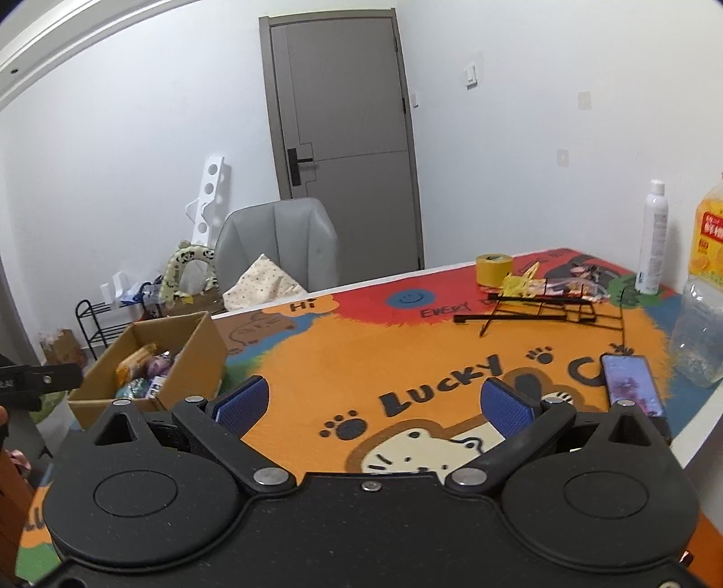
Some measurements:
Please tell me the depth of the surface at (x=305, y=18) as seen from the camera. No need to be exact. roughly 61 in
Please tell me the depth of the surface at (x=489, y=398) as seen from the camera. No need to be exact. roughly 5 in
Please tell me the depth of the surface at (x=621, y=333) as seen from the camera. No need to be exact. roughly 17 in
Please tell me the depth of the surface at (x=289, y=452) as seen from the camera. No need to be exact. roughly 13 in
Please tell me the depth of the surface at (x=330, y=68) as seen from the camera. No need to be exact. roughly 67 in
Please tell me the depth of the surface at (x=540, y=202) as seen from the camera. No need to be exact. roughly 39 in
